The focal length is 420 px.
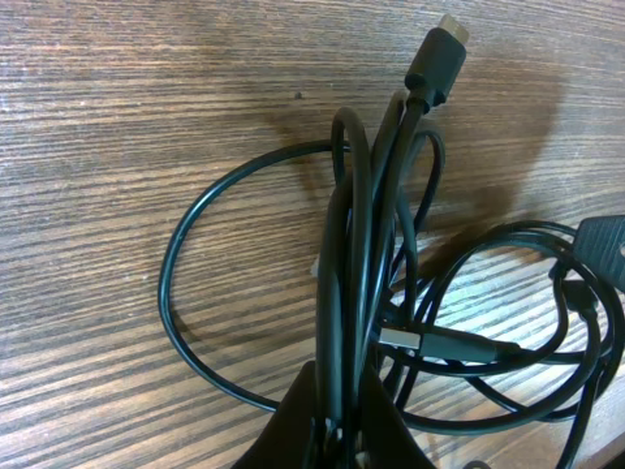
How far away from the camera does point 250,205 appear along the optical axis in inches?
5.51

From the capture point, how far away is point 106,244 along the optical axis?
0.407 ft

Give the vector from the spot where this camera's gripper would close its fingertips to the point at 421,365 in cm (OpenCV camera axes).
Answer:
(3.5, 1.5, 6.1)

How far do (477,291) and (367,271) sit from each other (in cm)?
13.9

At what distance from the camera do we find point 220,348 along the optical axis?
147 mm

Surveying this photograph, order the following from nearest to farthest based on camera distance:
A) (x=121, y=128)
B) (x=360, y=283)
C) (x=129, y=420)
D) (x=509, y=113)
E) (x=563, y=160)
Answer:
(x=360, y=283), (x=121, y=128), (x=129, y=420), (x=509, y=113), (x=563, y=160)

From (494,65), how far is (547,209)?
0.268 ft

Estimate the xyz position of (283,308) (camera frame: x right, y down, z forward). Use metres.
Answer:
(-0.010, 0.027, 0.154)

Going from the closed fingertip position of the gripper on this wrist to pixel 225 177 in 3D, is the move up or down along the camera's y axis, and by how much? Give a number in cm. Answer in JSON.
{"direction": "up", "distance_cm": 5.1}

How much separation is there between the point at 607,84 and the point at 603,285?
11.7cm

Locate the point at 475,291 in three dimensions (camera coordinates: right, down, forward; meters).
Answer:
(0.079, 0.027, 0.198)

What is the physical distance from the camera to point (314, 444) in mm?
69

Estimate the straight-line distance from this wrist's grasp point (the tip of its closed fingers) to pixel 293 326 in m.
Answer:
0.064

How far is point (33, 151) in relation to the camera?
0.366ft

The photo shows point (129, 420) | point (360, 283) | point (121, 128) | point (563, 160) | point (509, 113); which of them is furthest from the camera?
point (563, 160)

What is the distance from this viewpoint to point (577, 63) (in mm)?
194

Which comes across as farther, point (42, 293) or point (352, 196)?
point (42, 293)

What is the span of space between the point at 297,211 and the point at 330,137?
28 millimetres

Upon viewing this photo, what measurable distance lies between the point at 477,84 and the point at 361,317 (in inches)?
5.25

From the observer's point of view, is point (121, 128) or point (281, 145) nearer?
point (121, 128)

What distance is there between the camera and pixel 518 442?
24.9 centimetres

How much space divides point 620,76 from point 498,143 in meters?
0.096

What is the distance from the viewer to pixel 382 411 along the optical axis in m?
0.069

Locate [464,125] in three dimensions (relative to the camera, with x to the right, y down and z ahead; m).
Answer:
(0.063, -0.045, 0.171)

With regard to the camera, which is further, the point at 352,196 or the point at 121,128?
the point at 121,128

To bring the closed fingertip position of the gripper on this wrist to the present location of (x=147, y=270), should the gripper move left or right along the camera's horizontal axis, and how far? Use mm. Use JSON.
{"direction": "left", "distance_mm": 55}

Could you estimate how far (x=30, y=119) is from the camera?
110 millimetres
